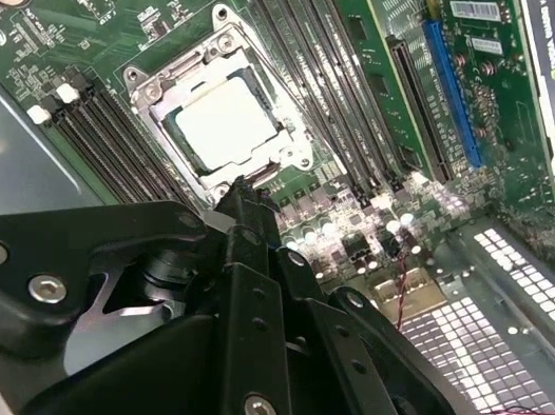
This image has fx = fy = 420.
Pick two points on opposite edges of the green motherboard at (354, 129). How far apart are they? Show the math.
Physical size ≈ 24.1 cm
Opposite edges: (40, 129), (543, 129)
Size in the image = 543 − 40 = 503 px
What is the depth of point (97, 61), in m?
0.218
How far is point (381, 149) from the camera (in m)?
0.241
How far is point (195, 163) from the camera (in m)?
0.247
